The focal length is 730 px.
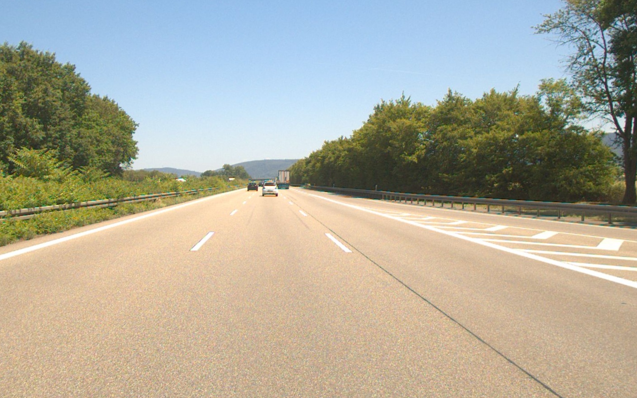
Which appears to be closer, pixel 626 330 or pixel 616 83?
pixel 626 330

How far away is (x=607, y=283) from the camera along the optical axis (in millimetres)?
11574

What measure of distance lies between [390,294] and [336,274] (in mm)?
2163

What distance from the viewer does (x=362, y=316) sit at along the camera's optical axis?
8504mm

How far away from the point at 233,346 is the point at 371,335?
55.8 inches

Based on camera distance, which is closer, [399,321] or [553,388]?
[553,388]

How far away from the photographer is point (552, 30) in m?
55.1

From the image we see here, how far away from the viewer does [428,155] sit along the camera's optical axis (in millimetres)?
69418

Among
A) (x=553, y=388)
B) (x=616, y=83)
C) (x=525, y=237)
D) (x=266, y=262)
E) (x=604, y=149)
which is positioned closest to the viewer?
(x=553, y=388)

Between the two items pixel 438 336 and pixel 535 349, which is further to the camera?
pixel 438 336

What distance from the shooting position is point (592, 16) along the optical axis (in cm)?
4831

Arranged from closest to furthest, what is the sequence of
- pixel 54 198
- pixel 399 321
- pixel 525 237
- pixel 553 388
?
1. pixel 553 388
2. pixel 399 321
3. pixel 525 237
4. pixel 54 198

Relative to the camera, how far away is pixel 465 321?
8234 millimetres

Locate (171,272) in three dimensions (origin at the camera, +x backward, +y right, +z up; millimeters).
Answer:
(-12310, -2489, -1193)

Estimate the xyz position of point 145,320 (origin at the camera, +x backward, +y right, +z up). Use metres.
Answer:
(-7.95, -1.90, -1.27)

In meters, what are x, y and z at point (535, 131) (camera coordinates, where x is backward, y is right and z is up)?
(-58.82, 17.18, 5.10)

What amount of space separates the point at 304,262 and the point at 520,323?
634 centimetres

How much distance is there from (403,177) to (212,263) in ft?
202

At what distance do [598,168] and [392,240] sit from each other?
44152 mm

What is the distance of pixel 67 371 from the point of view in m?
5.91

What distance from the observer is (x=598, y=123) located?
59.3 meters

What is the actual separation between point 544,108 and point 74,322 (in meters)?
58.9

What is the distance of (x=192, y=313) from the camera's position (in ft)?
27.6
